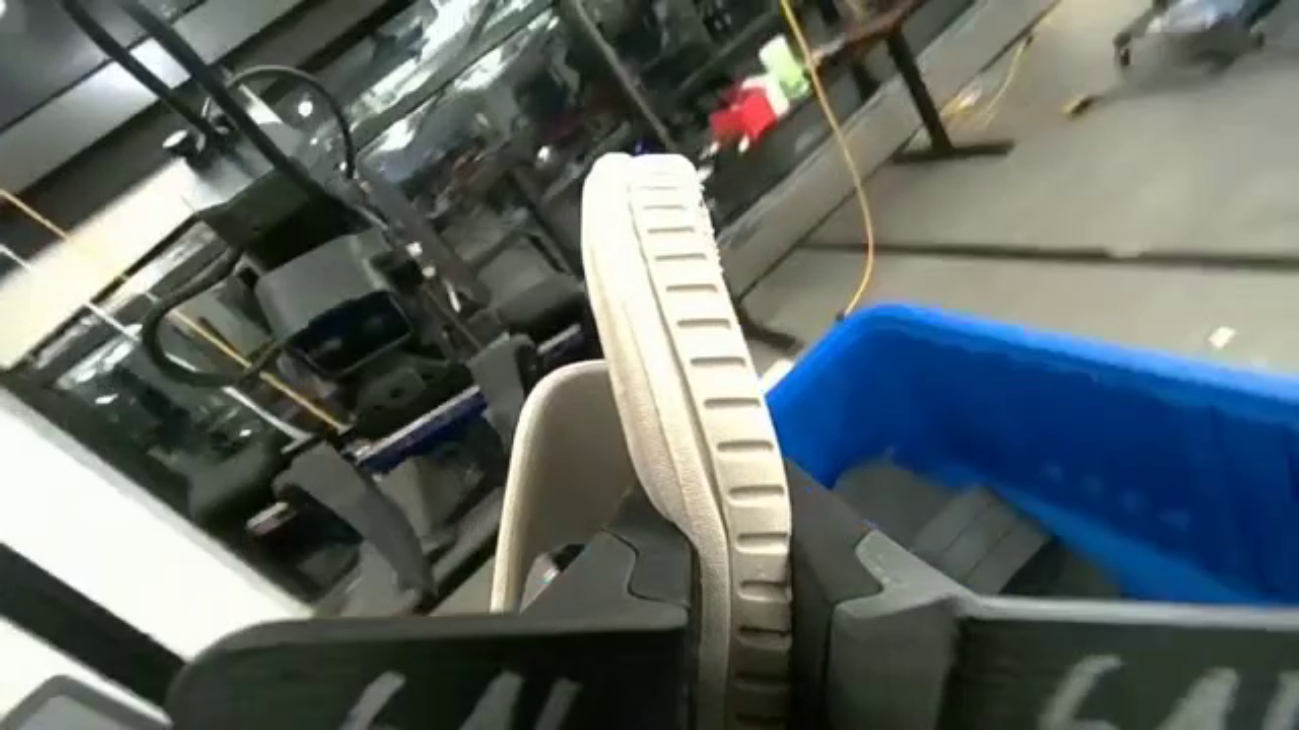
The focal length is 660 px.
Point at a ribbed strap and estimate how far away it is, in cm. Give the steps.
Pixel: (699, 406)
Edges: (631, 458), (771, 423)
Apparent size = sqrt((771 - 631)**2 + (458 - 423)**2) = 144 px
Physical size ~ 1.9 cm
Distance = focal length * physical size / apparent size = 660 * 1.9 / 144 = 8.7 cm
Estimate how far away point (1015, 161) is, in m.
3.047
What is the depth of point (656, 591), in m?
0.063
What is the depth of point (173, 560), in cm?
306.6
